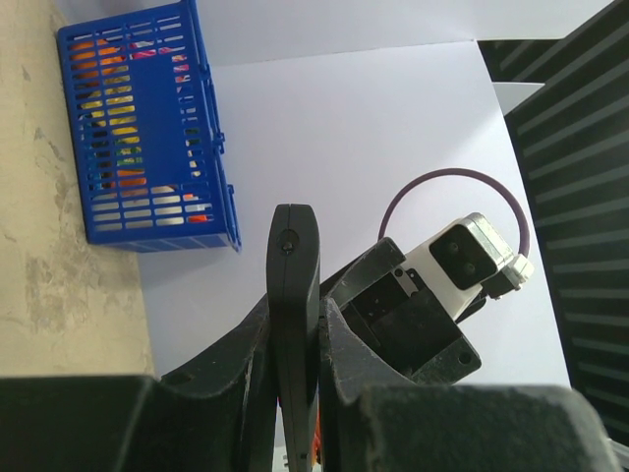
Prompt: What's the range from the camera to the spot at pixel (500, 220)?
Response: Approx. 92.7 cm.

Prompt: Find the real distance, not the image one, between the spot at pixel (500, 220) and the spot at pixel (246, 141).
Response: Approx. 63.7 cm.

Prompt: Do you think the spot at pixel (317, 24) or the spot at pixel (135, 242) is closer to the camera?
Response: The spot at pixel (135, 242).

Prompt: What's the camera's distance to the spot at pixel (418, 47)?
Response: Approx. 98.4 cm.

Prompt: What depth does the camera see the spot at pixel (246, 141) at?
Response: Approx. 87.8 cm.

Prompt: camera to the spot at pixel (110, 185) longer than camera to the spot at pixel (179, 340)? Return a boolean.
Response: False

